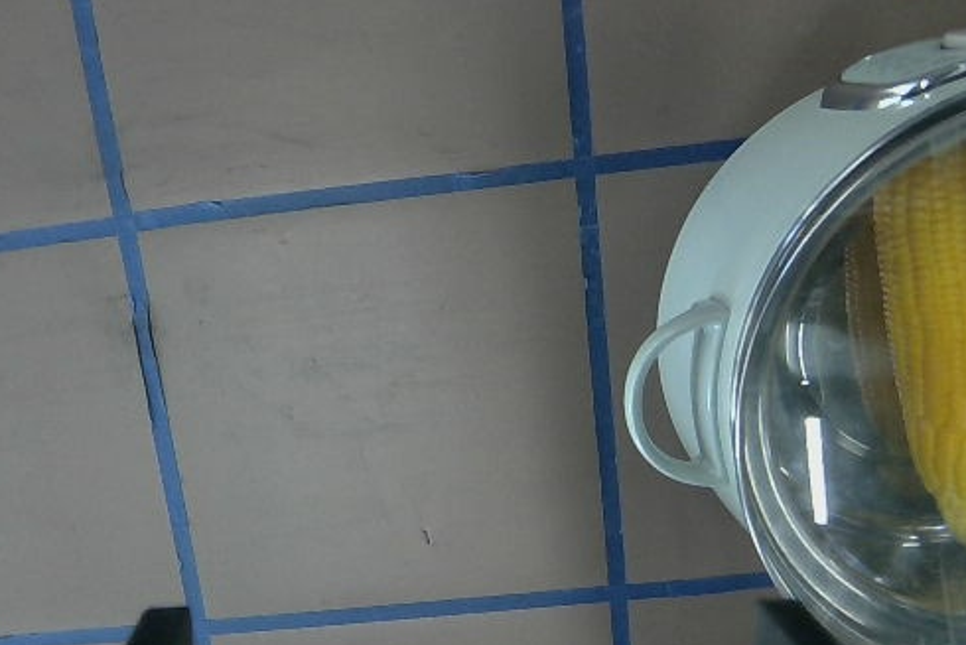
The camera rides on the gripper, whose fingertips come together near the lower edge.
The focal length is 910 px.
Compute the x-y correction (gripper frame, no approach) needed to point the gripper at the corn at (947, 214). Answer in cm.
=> right 21.0 centimetres; up 6.9 centimetres
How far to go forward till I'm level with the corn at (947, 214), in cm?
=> 21.2 centimetres
